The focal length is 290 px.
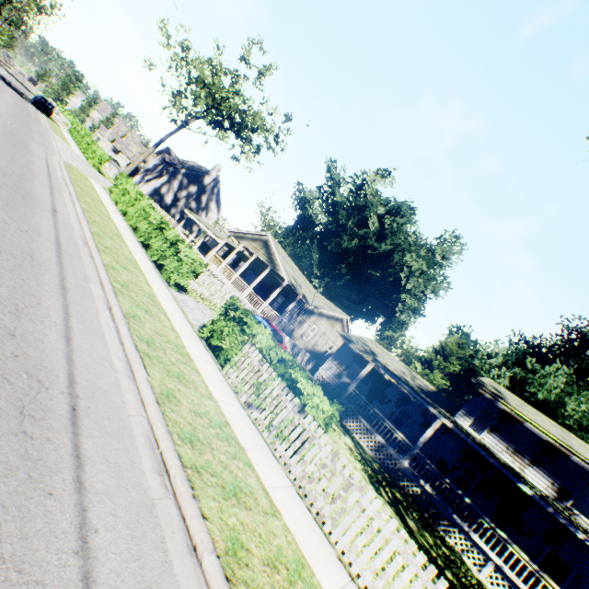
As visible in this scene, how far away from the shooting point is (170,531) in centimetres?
335

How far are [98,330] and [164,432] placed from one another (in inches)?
99.3

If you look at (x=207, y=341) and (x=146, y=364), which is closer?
(x=146, y=364)

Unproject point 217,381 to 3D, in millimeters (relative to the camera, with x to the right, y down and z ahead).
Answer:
(-2045, 2314, 7836)

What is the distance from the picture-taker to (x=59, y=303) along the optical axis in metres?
5.35

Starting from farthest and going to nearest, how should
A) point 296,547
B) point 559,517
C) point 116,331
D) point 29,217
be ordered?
point 559,517 > point 29,217 > point 116,331 > point 296,547

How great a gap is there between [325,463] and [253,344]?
3796mm

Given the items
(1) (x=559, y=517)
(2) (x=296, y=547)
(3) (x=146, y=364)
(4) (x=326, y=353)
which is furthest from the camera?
(4) (x=326, y=353)

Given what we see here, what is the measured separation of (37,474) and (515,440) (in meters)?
23.8

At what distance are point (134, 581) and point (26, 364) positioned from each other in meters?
2.76

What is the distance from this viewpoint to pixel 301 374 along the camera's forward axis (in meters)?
8.31

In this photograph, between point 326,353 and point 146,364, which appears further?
point 326,353

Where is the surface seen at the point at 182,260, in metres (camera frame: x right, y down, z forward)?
(-4.84, -1.45, 12.75)

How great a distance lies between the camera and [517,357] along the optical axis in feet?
132

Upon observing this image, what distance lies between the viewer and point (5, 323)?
156 inches

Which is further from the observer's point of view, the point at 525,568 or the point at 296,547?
the point at 525,568

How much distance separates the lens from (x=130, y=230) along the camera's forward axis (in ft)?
52.5

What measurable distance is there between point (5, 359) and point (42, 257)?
147 inches

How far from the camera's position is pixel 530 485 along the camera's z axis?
48.2 feet

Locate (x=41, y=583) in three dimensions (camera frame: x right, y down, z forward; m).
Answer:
(-1.87, 2.14, 2.18)

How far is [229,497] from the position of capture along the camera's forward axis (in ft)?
14.4

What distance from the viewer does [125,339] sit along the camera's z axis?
19.5 ft

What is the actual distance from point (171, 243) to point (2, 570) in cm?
1317
